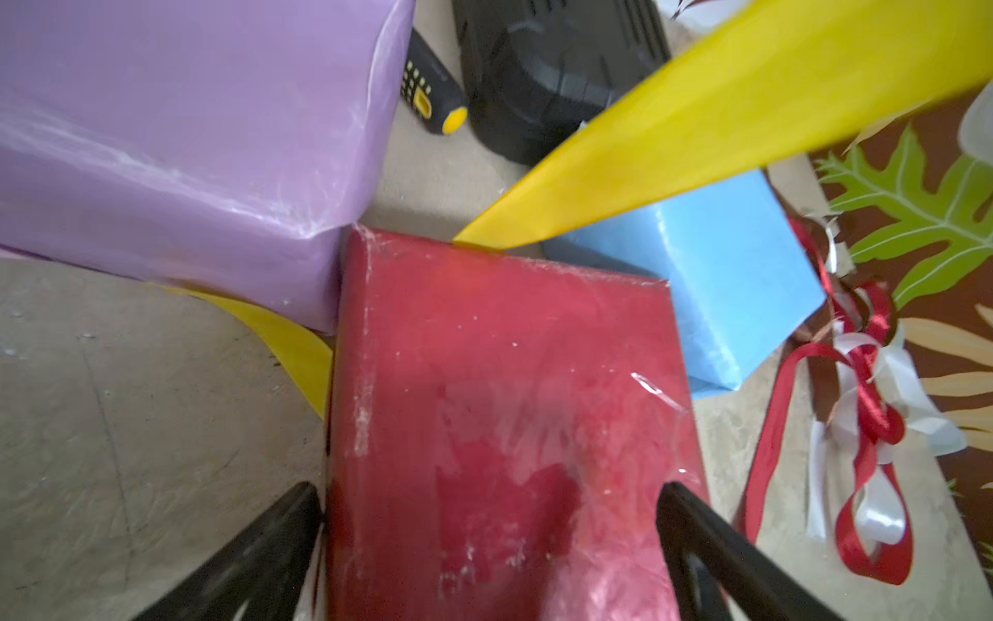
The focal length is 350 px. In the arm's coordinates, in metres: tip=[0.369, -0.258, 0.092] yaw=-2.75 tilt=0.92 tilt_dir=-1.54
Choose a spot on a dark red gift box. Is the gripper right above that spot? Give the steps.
Dark red gift box: at (512, 425)
Going straight down, the gripper lands at: (494, 504)
Error right in the image ≈ 0.003 m
Error up in the image ≈ 0.019 m
Image right, in the arm's axes = (cos(yaw), sin(yaw)) = (cos(-2.75), sin(-2.75)) = (-0.924, -0.382)
Image up, in the arm's axes = (-sin(yaw), cos(yaw)) = (0.382, -0.924)
Move = error right × image right + error up × image up = 0.003 × (-0.924, -0.382) + 0.019 × (0.382, -0.924) = (0.004, -0.019) m
New position = tip + move = (0.369, -0.258) + (0.004, -0.019) = (0.373, -0.277) m
Length of the move = √(0.004² + (-0.019)²) = 0.019 m
Lined up (within 0.02 m)? 0.019 < 0.02, so yes
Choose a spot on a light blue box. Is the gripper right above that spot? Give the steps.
Light blue box: at (711, 240)
Going straight down, the gripper lands at: (494, 504)
Error right in the image ≈ 0.120 m
Error up in the image ≈ 0.106 m
Image right, in the arm's axes = (cos(yaw), sin(yaw)) = (cos(-2.75), sin(-2.75)) = (-0.924, -0.382)
Image up, in the arm's axes = (-sin(yaw), cos(yaw)) = (0.382, -0.924)
Move = error right × image right + error up × image up = 0.120 × (-0.924, -0.382) + 0.106 × (0.382, -0.924) = (-0.070, -0.144) m
New position = tip + move = (0.369, -0.258) + (-0.070, -0.144) = (0.299, -0.402) m
Length of the move = √((-0.070)² + (-0.144)²) = 0.160 m
Lined up (within 0.02 m)? 0.160 ≥ 0.02, so no
